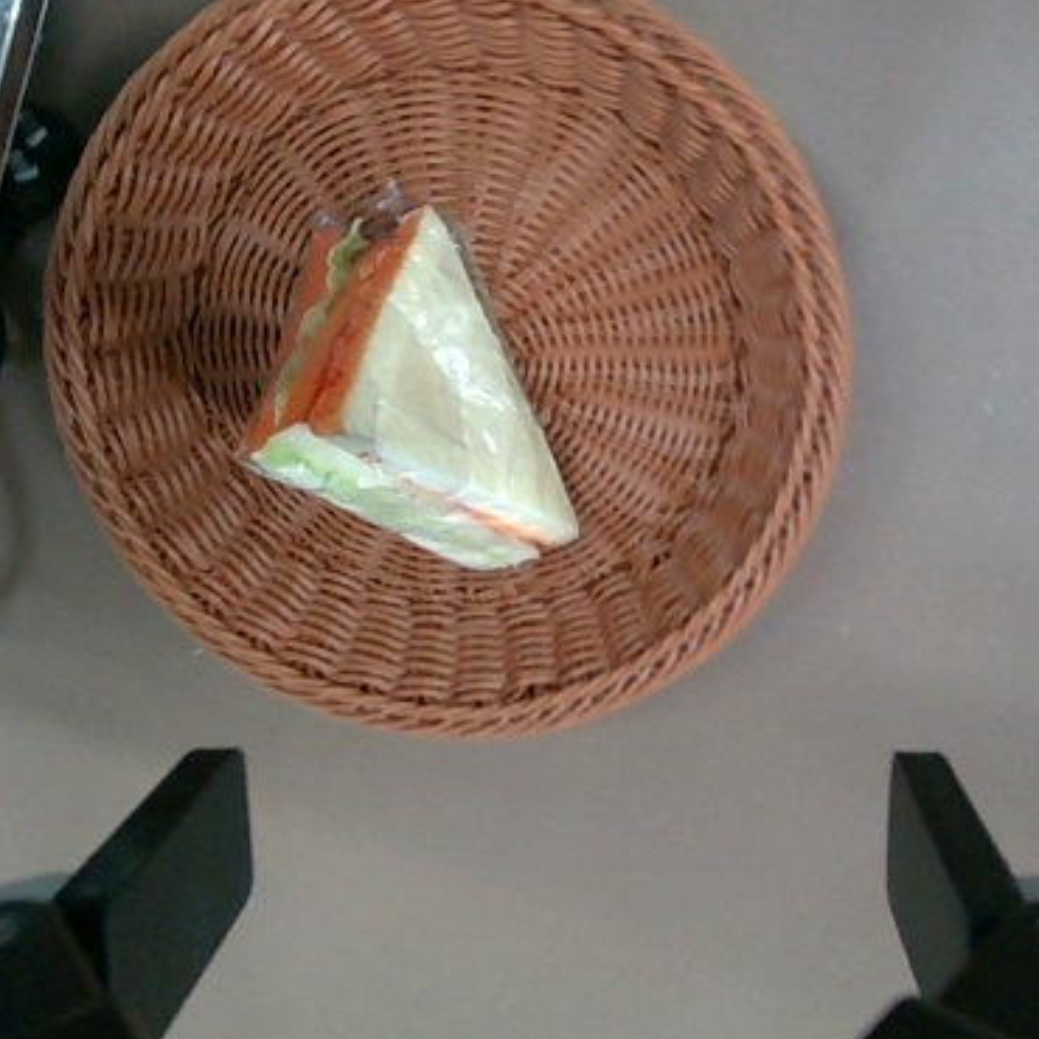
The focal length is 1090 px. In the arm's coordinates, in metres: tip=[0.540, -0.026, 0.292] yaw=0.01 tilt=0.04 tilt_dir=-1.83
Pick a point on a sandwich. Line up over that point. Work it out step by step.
Sandwich: pixel (414, 405)
Where the gripper would land: (632, 407)
Gap right in the picture ≈ -0.067 m
Gap up in the picture ≈ 0.019 m
Picture right, in the arm's axes = (cos(yaw), sin(yaw)) = (cos(0.01), sin(0.01)) = (1.000, 0.010)
Picture up, in the arm's axes = (-sin(yaw), cos(yaw)) = (-0.010, 1.000)
Move = gap right × picture right + gap up × picture up = -0.067 × (1.000, 0.010) + 0.019 × (-0.010, 1.000) = (-0.067, 0.018) m
Goal = tip + move = (0.540, -0.026) + (-0.067, 0.018) = (0.473, -0.008) m
Length of the move = √((-0.067)² + 0.018²) = 0.069 m
Lined up to begin with (within 0.02 m)? 0.069 ≥ 0.02, so no
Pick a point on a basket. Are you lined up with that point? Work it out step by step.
Basket: pixel (680, 122)
Where the gripper would land: (632, 407)
Gap right in the picture ≈ 0.020 m
Gap up in the picture ≈ 0.109 m
Picture right, in the arm's axes = (cos(yaw), sin(yaw)) = (cos(0.01), sin(0.01)) = (1.000, 0.010)
Picture up, in the arm's axes = (-sin(yaw), cos(yaw)) = (-0.010, 1.000)
Move = gap right × picture right + gap up × picture up = 0.020 × (1.000, 0.010) + 0.109 × (-0.010, 1.000) = (0.019, 0.109) m
Goal = tip + move = (0.540, -0.026) + (0.019, 0.109) = (0.559, 0.083) m
Length of the move = √(0.019² + 0.109²) = 0.111 m
Lined up (within 0.02 m)? 0.111 ≥ 0.02, so no
